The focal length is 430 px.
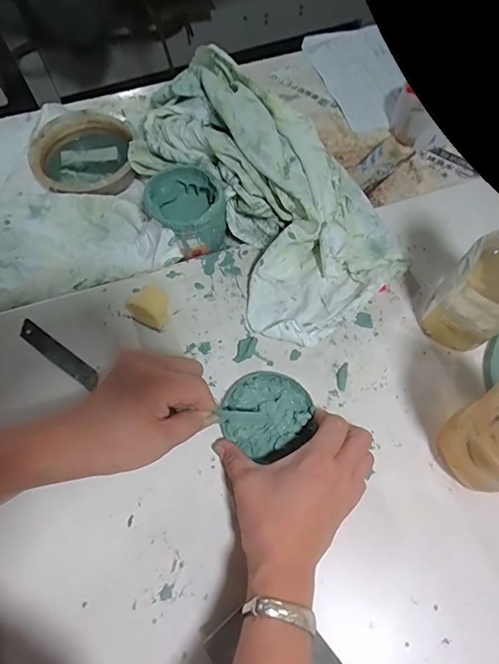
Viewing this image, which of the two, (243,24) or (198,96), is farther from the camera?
(243,24)

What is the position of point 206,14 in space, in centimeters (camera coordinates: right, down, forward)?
(-13.0, -96.7, 129.4)

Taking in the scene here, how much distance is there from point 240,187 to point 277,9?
132.7 cm

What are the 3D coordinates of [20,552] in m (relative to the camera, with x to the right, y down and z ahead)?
(-0.188, 0.181, 0.349)

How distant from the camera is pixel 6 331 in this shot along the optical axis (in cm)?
41.7

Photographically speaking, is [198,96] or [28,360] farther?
[198,96]

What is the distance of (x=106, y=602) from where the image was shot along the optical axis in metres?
0.34

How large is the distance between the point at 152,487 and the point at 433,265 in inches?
14.32

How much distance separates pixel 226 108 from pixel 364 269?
218 millimetres

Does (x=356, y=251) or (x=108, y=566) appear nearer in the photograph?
(x=108, y=566)

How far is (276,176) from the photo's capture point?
0.42 metres

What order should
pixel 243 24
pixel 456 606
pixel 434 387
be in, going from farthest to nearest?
pixel 243 24 → pixel 434 387 → pixel 456 606

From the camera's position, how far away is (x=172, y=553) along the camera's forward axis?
349mm

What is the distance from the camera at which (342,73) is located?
24.37 inches

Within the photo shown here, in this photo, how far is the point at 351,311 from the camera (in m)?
0.43

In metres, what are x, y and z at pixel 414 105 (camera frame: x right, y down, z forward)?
(0.206, -0.282, 0.529)

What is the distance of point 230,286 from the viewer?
447mm

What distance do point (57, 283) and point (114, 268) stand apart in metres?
0.06

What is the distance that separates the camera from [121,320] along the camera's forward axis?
1.413 feet

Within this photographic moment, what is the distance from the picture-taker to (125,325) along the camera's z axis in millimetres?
429

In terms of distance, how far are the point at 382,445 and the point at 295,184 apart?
10.22 inches

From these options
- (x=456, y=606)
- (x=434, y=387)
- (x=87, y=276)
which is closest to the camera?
(x=456, y=606)

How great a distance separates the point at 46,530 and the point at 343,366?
0.30m
